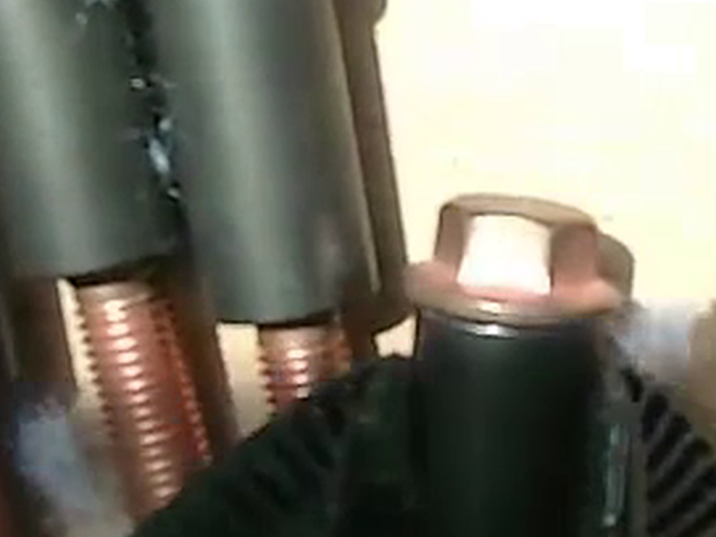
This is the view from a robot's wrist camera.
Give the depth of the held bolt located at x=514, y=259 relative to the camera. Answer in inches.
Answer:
Its depth is about 4.3 inches.
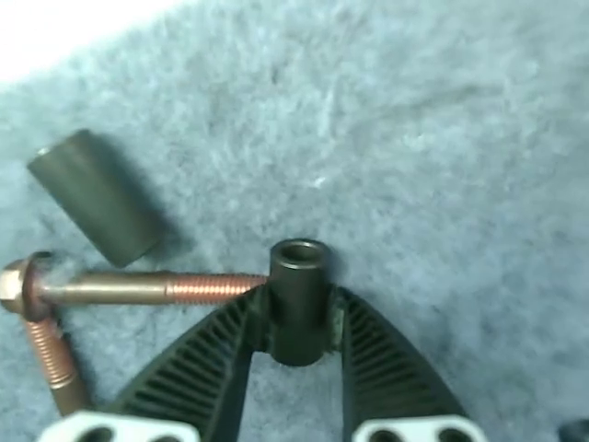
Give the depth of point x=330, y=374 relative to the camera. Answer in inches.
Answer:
Its depth is about 5.2 inches.
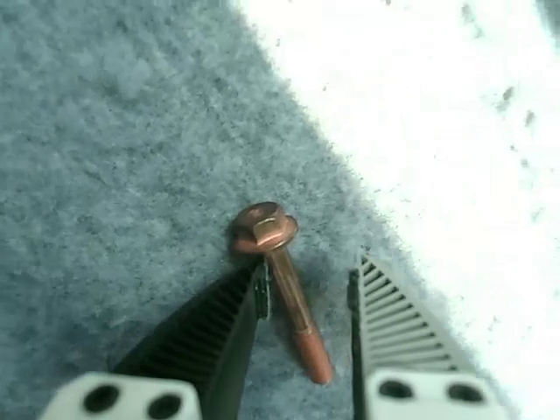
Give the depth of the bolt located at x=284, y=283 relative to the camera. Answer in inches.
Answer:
Its depth is about 5.1 inches.
